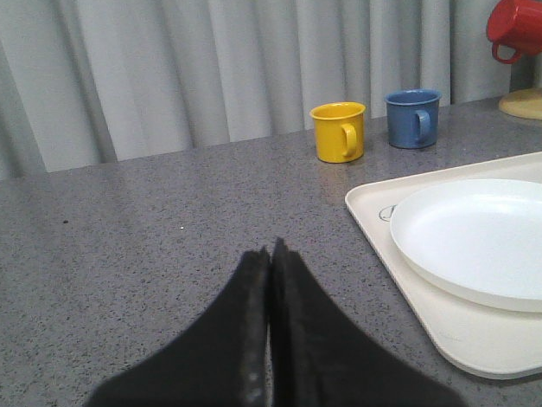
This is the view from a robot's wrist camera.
How far back from the lens is pixel (492, 188), in inches? Digits only.
17.2
I'm trying to tell which is farther from the camera, pixel (484, 164) or pixel (150, 10).
pixel (150, 10)
Please determine how far apart pixel (480, 130) and pixel (484, 164) are. (in inches) Digits only.
6.3
So how far away from us is pixel (96, 137) in this picture, in inches? Digits only.
28.9
how far pixel (150, 10) from pixel (492, 188)
(in inches) Digits only.
21.3
